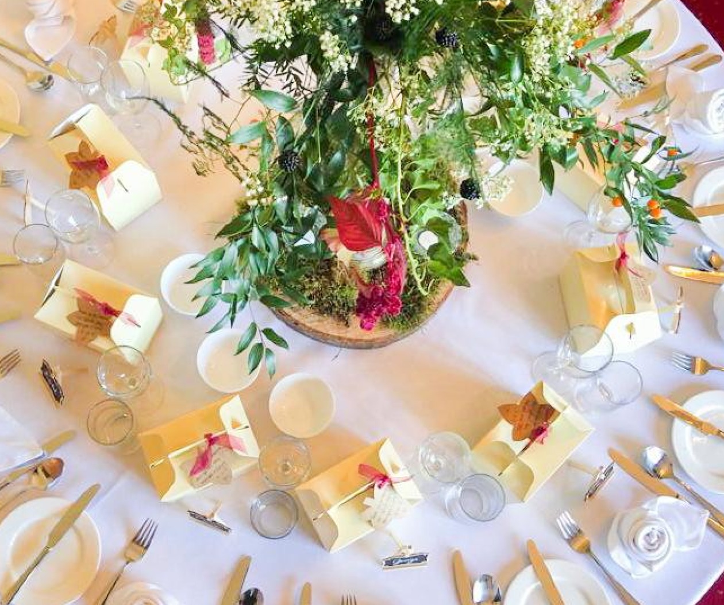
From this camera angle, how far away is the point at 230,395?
1860 millimetres

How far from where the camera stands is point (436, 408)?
1.89m

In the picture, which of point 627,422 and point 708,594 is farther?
point 708,594

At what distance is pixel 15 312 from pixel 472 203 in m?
1.16

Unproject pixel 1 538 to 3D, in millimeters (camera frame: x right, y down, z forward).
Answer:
(-760, 498, 1680)

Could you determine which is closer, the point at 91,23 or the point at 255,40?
the point at 255,40

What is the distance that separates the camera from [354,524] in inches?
67.3

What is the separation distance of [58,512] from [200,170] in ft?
2.62

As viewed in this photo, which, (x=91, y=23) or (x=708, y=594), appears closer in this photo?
(x=91, y=23)

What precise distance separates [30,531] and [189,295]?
62cm

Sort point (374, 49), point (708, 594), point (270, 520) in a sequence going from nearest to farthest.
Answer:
point (374, 49) < point (270, 520) < point (708, 594)

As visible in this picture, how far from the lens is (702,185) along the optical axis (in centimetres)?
210

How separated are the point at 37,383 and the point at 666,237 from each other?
146cm

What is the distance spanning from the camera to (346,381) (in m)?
1.91

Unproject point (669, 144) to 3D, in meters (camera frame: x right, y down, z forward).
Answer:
(0.80, -0.41, 2.10)

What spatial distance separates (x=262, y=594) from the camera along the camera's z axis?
171 centimetres

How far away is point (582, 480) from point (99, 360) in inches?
45.0

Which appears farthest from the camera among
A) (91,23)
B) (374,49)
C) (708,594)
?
(708,594)

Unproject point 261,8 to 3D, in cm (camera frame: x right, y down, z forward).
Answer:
(-15, -44, 118)

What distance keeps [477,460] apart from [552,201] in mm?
722

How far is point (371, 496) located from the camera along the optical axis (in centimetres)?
169

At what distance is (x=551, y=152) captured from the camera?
4.78 ft

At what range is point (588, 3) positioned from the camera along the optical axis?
5.80 feet
